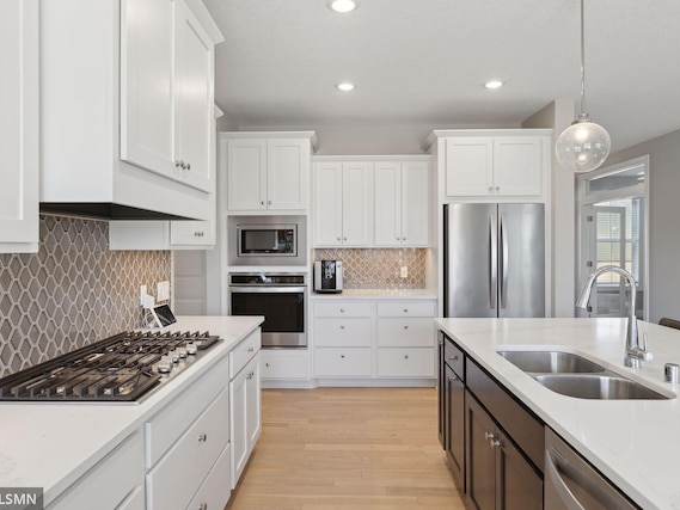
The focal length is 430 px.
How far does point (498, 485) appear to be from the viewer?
5.26ft

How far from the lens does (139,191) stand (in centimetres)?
144

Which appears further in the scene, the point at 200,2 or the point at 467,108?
the point at 467,108

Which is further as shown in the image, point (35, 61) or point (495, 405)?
point (495, 405)

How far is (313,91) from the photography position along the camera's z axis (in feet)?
12.0

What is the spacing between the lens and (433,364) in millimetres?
4062

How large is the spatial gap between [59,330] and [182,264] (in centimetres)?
246

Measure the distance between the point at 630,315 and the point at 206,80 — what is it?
217cm

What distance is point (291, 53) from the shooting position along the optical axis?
293cm

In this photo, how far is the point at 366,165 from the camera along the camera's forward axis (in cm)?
429

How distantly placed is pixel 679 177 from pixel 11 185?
606 cm

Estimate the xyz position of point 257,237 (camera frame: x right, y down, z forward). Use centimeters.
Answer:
(-80, -17, 413)

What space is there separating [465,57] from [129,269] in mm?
2593

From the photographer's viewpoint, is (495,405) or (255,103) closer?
(495,405)

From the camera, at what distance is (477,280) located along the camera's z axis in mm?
3852

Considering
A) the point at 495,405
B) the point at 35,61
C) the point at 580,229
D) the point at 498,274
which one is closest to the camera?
the point at 35,61

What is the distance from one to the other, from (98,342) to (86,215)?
1.98 ft

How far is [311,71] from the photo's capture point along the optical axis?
322 centimetres

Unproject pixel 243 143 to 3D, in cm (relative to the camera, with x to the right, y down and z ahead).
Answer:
(-92, -106, 406)

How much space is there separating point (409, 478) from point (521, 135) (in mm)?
3071

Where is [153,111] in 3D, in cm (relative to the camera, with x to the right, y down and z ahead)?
(-66, -51, 152)

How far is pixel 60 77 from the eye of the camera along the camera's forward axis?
1.24 metres

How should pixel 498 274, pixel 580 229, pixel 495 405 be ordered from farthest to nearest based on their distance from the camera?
pixel 580 229 > pixel 498 274 > pixel 495 405
